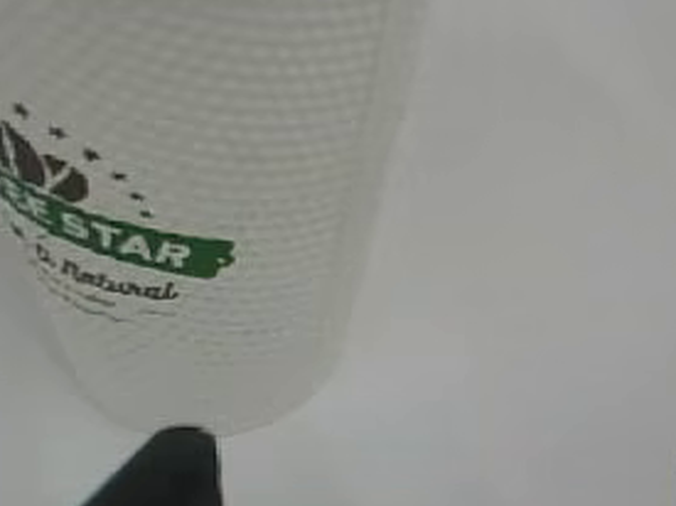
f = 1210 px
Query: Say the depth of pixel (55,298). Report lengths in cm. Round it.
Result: 21
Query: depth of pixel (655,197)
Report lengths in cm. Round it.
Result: 28
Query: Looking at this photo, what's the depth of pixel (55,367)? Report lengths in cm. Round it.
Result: 24
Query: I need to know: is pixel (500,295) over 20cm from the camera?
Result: yes
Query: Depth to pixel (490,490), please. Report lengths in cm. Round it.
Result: 23
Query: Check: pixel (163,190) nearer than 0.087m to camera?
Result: no
